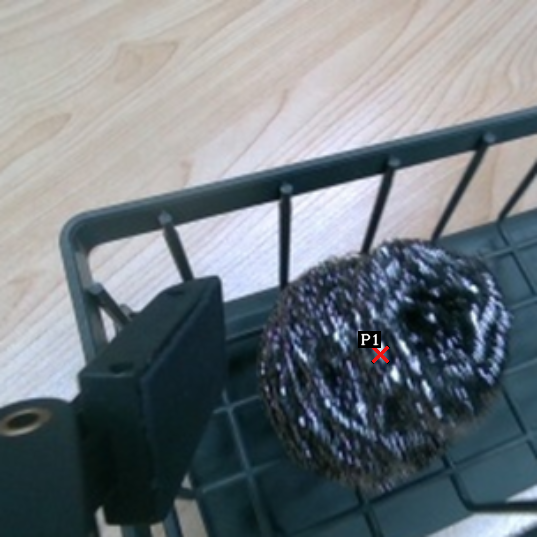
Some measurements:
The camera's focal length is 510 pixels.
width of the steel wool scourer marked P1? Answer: Approx. 5.8 centimetres
